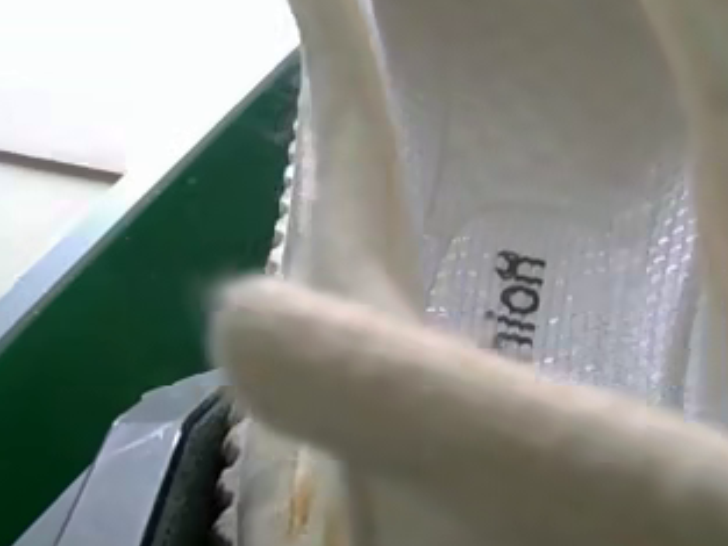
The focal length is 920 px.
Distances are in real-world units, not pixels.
Q: distance between pixel (317, 470) and pixel (175, 451)? Answer: 1.6 centimetres
Between pixel (294, 540) and pixel (482, 29), what's the distance? Answer: My estimate is 6.0 centimetres.
What's the difference between how far pixel (482, 29) is and how far pixel (52, 537) is from the camera? Answer: It's 3.3 centimetres deeper.
Give me the range from the camera to pixel (73, 526). Answer: 6.9 centimetres from the camera.
